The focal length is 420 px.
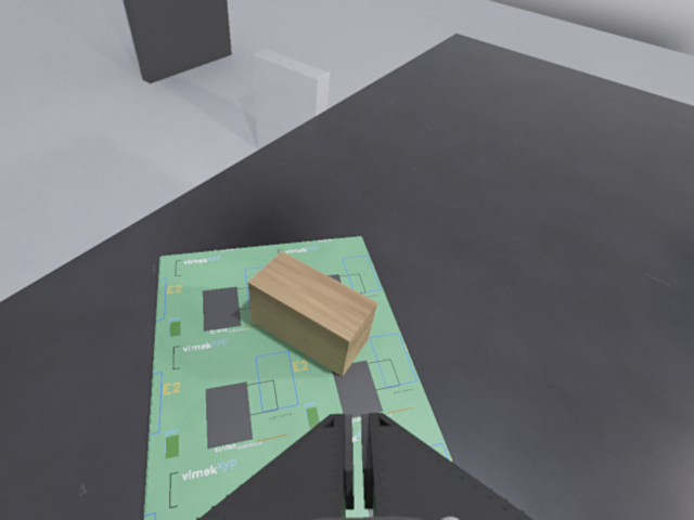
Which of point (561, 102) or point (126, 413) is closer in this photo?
point (126, 413)

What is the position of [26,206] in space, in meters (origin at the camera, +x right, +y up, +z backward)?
(-1.055, 0.177, -1.367)

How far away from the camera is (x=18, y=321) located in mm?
255

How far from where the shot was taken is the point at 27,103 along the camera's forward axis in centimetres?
180.6

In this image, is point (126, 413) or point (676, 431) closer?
point (126, 413)

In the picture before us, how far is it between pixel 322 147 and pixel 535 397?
0.988ft

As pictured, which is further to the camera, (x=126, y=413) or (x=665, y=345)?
(x=665, y=345)

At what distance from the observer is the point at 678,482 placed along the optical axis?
230 millimetres

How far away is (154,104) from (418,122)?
71.37 inches

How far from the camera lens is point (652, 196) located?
17.07 inches

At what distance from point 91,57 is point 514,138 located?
97.07 inches

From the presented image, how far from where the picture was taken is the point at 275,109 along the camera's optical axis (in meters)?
1.565

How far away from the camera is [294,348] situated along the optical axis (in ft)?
0.798

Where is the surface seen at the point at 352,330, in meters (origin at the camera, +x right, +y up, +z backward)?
(0.003, -0.036, -0.212)

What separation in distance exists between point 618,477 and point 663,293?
17.6 cm

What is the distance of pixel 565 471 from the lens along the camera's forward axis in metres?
0.227

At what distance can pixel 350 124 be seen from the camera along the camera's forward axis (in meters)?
0.472
